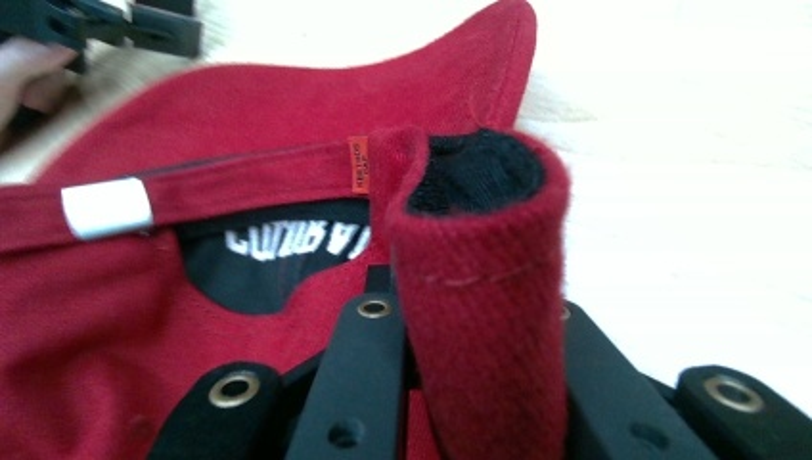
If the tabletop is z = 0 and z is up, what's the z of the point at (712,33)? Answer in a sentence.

Its height is 0 mm.

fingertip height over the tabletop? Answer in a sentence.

The tips are 29 mm up.

